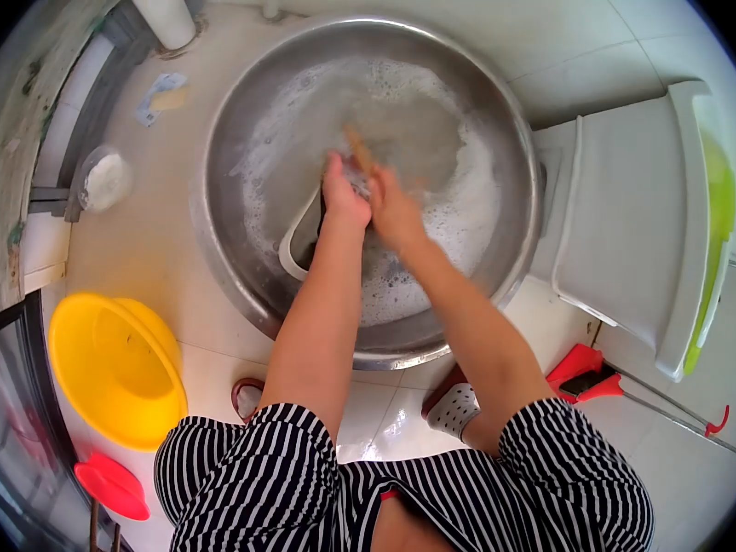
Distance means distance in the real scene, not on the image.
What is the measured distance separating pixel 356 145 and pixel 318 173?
0.252ft

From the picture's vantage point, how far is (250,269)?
15.09 inches

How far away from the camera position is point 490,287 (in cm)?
50.5

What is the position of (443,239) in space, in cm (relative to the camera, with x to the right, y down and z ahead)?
(13.5, -6.6, 49.2)

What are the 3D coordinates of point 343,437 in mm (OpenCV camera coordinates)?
(-58, 392, 602)

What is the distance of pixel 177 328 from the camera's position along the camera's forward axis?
0.437 metres

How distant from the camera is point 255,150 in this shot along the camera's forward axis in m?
0.393

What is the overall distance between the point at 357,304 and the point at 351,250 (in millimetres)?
71

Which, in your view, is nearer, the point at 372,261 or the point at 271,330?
the point at 271,330

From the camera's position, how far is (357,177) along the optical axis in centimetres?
41.6

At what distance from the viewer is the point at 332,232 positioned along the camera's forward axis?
35.9 cm

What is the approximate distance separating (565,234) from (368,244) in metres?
0.345

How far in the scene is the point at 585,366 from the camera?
698 millimetres

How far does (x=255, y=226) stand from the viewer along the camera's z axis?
1.362 ft

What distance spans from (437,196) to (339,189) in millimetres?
192

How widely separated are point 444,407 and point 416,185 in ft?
1.529

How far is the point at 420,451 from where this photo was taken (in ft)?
2.019

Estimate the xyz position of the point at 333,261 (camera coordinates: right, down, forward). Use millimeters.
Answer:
(-41, -17, 336)

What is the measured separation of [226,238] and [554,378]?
958 mm
